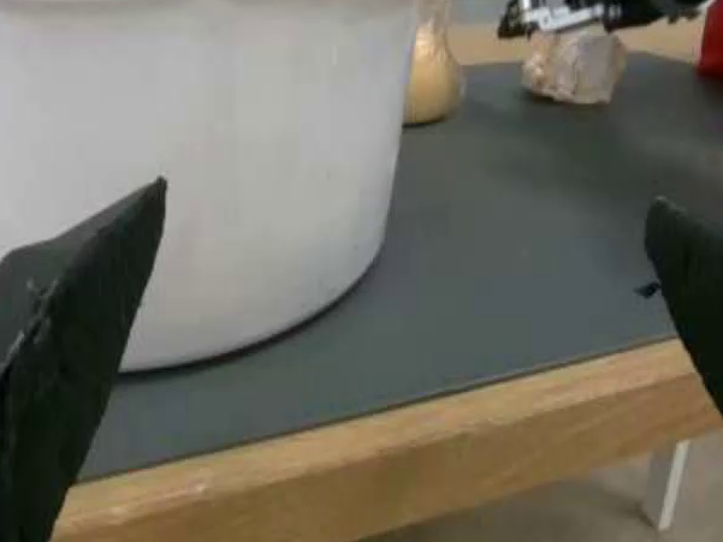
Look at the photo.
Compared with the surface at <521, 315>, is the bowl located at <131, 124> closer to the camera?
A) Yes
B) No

A)

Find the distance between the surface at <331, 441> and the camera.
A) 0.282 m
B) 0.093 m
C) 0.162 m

C)

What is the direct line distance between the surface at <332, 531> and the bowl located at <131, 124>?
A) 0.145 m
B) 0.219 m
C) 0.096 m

C)

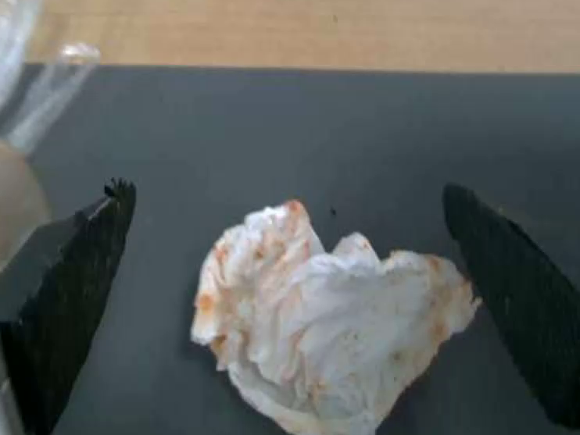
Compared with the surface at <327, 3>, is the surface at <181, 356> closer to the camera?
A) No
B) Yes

B)

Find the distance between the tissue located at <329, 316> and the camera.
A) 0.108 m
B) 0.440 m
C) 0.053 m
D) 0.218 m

A)

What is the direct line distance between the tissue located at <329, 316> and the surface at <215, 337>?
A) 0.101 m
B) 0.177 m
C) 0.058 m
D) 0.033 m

D)

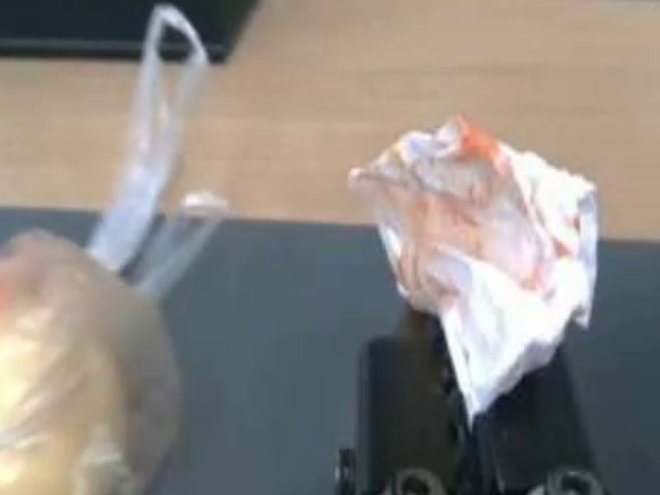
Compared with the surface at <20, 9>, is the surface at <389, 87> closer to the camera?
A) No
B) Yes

B)

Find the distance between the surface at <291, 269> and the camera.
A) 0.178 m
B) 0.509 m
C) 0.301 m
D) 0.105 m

C)

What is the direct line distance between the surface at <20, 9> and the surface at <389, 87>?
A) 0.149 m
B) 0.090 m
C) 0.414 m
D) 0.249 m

D)

